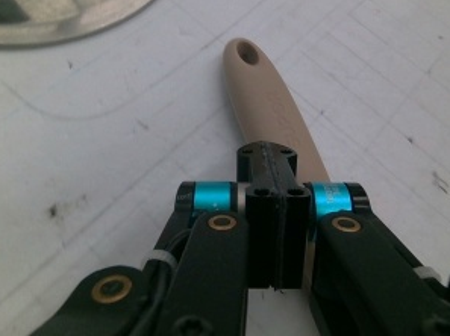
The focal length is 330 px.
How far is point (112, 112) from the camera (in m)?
0.123
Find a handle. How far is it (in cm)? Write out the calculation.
Position in the image: (265, 111)
Edge pixels: (241, 129), (294, 103)
Size in the image = sqrt((294 - 241)**2 + (129 - 103)**2) = 59 px
Physical size ~ 2.0 cm
Distance = focal length * physical size / size in the image = 330 * 2.0 / 59 = 11.2 cm
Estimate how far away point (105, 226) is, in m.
0.107
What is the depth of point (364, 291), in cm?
5.1
